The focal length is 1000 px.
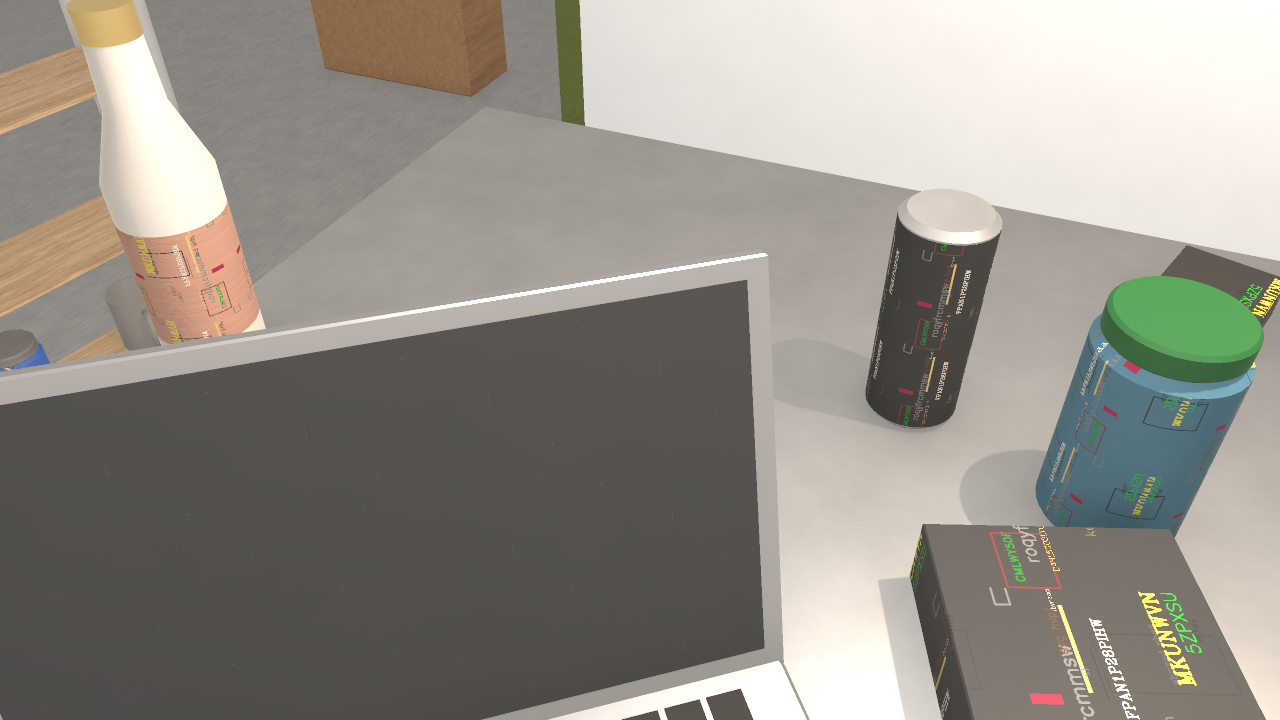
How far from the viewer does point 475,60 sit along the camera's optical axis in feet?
9.099

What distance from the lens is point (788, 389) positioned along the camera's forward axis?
612 mm

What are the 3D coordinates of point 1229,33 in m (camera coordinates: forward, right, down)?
(0.847, 0.502, -0.278)

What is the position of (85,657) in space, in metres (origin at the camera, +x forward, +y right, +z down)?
(0.361, -0.201, 0.108)

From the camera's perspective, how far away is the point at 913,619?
47.9cm

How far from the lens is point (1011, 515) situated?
1.741ft

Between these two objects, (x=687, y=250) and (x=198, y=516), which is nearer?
(x=198, y=516)

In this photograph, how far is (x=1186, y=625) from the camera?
1.403ft

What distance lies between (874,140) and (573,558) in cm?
75.5

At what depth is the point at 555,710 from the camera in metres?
0.425

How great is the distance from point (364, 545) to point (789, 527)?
0.778 feet

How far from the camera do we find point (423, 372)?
357 mm

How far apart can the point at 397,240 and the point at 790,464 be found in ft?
1.177

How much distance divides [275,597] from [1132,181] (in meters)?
0.879

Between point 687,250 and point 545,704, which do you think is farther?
point 687,250

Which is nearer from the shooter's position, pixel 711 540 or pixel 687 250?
pixel 711 540

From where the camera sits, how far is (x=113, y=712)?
37.1 cm
